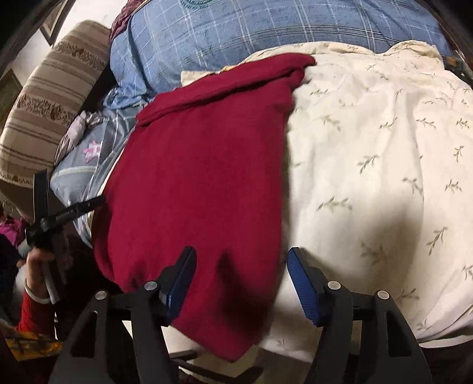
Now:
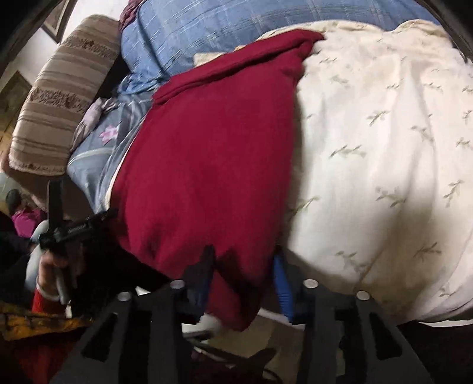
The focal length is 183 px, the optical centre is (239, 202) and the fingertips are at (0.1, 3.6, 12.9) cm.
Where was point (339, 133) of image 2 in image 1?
[327, 183]
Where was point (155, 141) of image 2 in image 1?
[137, 168]
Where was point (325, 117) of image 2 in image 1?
[314, 164]
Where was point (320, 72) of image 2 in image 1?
[311, 107]
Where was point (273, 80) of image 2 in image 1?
[261, 113]
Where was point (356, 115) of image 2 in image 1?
[346, 160]
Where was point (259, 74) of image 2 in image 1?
[247, 104]
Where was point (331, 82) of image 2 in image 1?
[323, 122]
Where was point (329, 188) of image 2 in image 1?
[315, 243]
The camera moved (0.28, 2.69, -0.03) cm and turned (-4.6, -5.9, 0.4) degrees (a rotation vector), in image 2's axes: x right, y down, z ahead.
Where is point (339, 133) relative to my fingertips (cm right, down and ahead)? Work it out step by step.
Match in image 1: (327, 183)
Lens distortion: too large to triangulate
Depth ≈ 11.5 cm
Right of the camera ≈ 7.5 cm
Down from the camera ≈ -5.1 cm
From the fingertips = (right, down, depth) - fingertips = (7.5, -5.1, 11.5) - (0.1, 3.6, 12.9) = (7.4, -8.7, -1.4) cm
Between the fingers? no
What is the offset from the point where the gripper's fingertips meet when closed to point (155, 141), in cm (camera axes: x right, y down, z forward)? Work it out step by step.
Match in image 1: (137, 168)
Lens distortion: too large to triangulate
Depth ≈ 25.2 cm
Right of the camera ≈ -13.2 cm
Down from the camera ≈ -9.6 cm
From the fingertips = (right, down, depth) - fingertips = (-13.2, -9.6, 25.2) - (0.1, 3.6, 12.9) = (-13.3, -13.2, 12.3) cm
Between the fingers? no
